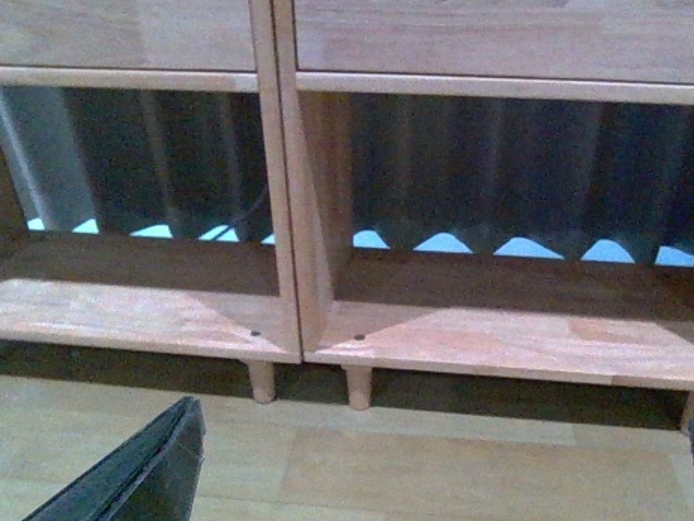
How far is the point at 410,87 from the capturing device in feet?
1.88

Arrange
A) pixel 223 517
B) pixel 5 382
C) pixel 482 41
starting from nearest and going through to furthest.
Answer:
pixel 482 41 < pixel 223 517 < pixel 5 382

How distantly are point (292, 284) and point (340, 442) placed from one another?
233 millimetres

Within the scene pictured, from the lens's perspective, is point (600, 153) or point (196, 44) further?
point (600, 153)

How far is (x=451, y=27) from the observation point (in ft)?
1.77

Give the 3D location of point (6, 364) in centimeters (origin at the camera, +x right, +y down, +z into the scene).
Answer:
(-53.3, 16.4, 97.1)

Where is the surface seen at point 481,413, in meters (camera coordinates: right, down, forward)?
(0.192, 0.219, 0.836)

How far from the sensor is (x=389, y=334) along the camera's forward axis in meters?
0.83

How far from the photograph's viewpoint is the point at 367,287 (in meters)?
0.94

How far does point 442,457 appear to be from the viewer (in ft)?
2.56

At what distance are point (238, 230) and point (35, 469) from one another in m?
0.48

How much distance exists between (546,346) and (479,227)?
27.3 cm

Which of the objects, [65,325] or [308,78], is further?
[65,325]

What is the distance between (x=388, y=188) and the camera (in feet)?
3.25

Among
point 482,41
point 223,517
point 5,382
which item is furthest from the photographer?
point 5,382

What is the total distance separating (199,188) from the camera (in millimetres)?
1048

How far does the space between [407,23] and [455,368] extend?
1.431ft

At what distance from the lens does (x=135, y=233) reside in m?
1.09

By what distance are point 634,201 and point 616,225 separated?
0.05m

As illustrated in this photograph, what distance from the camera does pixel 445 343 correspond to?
2.666ft

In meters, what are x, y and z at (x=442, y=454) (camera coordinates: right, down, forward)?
(0.128, 0.260, 0.783)

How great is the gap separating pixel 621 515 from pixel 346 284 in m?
0.50
